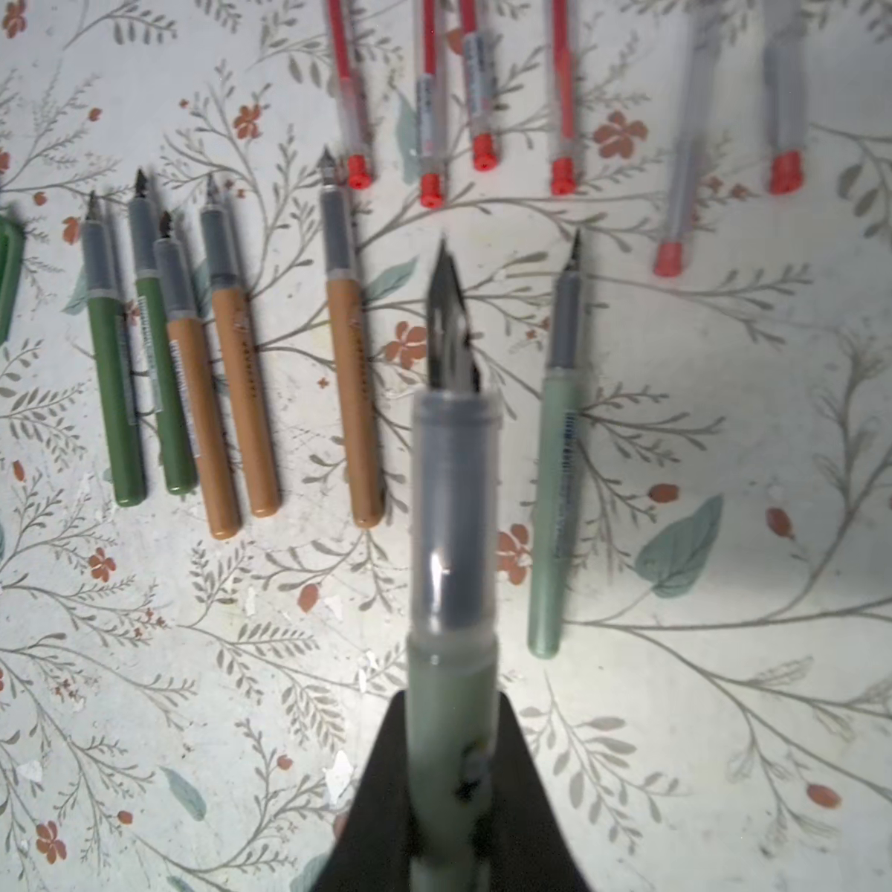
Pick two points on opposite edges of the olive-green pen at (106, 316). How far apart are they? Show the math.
True size ~ 12.1 cm
Edges: (90, 196), (133, 505)
Apparent size = sqrt((133 - 90)**2 + (505 - 196)**2) = 312 px
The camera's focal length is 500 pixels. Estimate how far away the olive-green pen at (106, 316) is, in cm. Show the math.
Depth = focal length * true size / apparent size = 500 * 12.1 / 312 = 19.4 cm
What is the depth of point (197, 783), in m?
0.20
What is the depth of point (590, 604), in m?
0.16
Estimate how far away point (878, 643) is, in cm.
13.5
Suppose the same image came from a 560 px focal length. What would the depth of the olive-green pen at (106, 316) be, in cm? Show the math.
Depth = focal length * true size / apparent size = 560 * 12.1 / 312 = 21.7 cm
